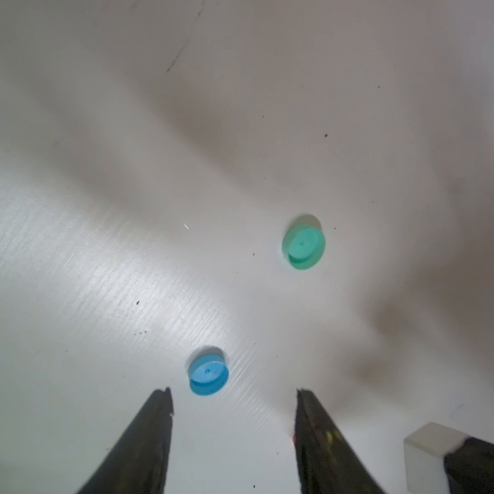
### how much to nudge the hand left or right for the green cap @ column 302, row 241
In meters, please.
Right by 0.043m

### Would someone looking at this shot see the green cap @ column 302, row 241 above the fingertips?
Yes

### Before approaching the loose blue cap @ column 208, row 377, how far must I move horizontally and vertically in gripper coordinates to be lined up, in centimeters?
Left by 1.6cm; down by 7.2cm

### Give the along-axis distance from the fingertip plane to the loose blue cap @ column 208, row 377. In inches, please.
2.7in

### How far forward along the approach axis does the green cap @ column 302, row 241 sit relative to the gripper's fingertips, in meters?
0.094m

